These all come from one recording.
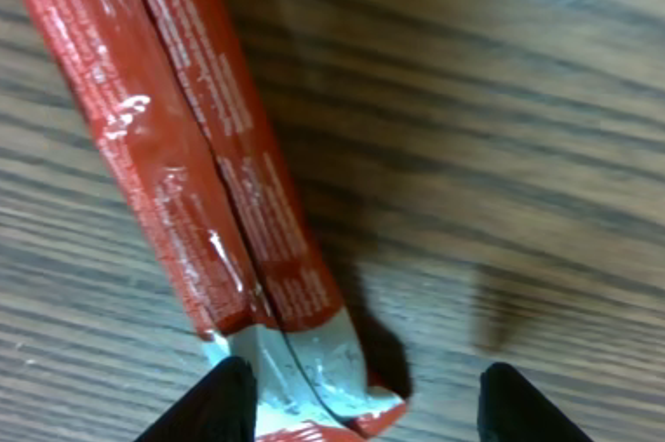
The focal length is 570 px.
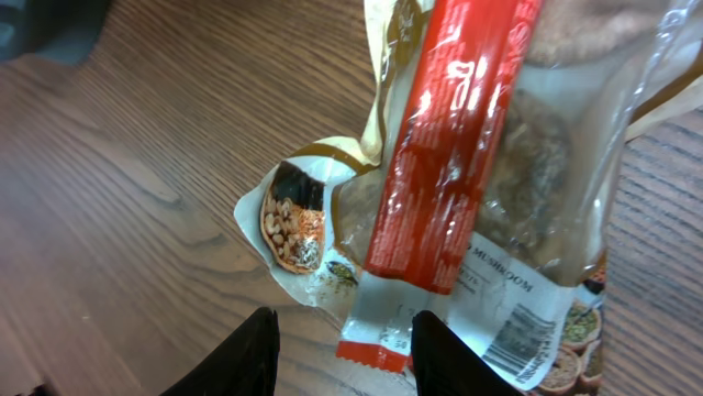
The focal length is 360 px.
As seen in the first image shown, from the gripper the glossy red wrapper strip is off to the left.
